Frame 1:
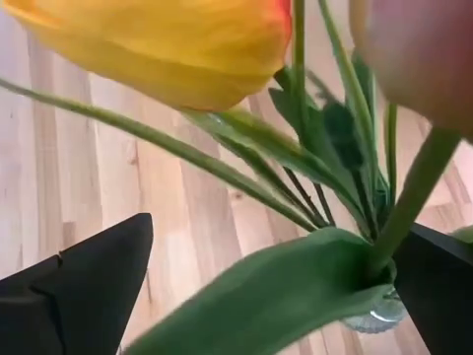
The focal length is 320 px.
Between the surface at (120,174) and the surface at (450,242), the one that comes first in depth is the surface at (450,242).
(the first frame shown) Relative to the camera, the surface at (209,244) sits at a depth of 322 mm.
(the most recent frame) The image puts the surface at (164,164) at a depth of 347 mm.
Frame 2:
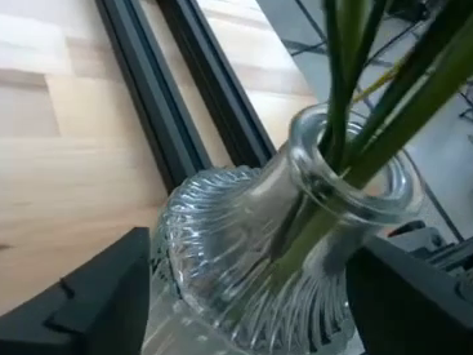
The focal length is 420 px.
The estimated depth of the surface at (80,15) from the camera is 272 mm.
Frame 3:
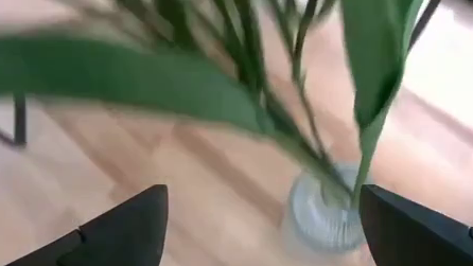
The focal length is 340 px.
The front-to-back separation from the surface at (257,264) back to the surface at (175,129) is 54 mm.
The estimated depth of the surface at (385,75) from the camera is 143 mm.
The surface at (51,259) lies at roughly 62 mm from the camera.
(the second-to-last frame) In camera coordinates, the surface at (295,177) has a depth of 91 mm.
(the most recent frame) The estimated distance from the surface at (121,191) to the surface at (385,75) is 259 mm.
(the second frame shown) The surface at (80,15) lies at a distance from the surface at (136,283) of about 241 mm.
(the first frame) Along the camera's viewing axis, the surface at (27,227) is 344 mm out.
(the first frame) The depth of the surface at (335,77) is 354 mm.
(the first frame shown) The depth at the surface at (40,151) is 364 mm.
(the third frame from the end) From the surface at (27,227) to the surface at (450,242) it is 384 mm.
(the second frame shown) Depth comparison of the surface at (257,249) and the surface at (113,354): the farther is the surface at (257,249).
